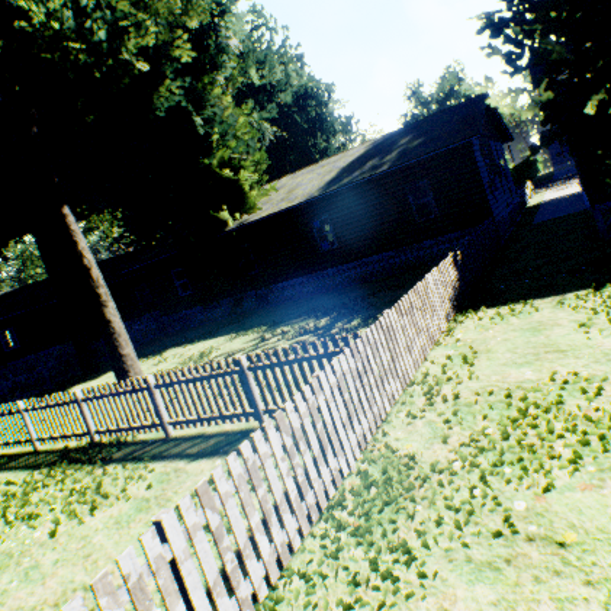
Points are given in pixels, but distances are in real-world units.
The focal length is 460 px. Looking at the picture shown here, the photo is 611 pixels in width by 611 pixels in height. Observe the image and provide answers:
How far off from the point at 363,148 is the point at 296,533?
2189 cm

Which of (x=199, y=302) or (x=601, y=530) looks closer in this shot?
(x=601, y=530)

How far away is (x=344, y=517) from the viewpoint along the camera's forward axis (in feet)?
16.9

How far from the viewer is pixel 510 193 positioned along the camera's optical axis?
78.1ft

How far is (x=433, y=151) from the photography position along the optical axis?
676 inches

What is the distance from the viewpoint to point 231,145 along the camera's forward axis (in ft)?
76.9

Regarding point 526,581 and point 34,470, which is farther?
point 34,470

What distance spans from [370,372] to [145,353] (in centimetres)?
1920

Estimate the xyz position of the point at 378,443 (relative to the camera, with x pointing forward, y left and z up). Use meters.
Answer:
(6.42, -0.99, -1.83)

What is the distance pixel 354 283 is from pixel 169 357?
349 inches

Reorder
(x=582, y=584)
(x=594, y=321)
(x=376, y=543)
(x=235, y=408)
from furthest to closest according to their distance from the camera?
1. (x=235, y=408)
2. (x=594, y=321)
3. (x=376, y=543)
4. (x=582, y=584)

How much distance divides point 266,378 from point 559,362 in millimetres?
4693

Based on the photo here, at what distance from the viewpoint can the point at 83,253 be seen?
1613 cm

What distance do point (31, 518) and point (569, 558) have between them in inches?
318

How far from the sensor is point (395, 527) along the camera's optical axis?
15.1 feet

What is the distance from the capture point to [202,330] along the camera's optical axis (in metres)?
25.2

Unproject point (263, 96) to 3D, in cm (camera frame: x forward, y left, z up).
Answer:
(3317, 308, 1549)

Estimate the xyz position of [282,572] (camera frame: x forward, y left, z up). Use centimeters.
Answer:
(471, 20, -251)

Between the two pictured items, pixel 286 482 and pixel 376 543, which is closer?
pixel 376 543

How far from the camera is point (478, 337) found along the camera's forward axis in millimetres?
8986

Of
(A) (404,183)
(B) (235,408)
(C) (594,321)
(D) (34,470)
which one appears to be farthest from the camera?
(A) (404,183)

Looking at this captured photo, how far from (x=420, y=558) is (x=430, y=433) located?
2127 mm

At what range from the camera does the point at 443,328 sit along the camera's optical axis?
10005 millimetres
